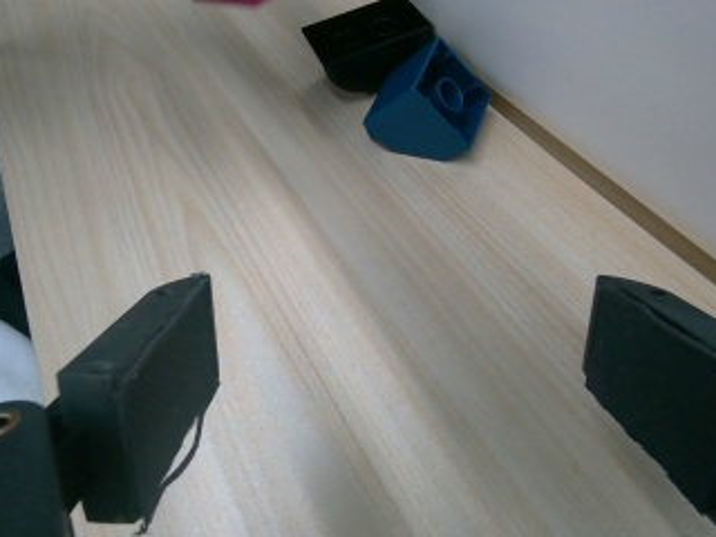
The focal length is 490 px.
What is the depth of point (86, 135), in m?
0.227
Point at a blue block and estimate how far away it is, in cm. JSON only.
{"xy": [428, 108], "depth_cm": 16.9}
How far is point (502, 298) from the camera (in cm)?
15.2
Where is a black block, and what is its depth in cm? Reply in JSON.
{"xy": [363, 41], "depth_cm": 20.0}
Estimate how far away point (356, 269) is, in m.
0.165
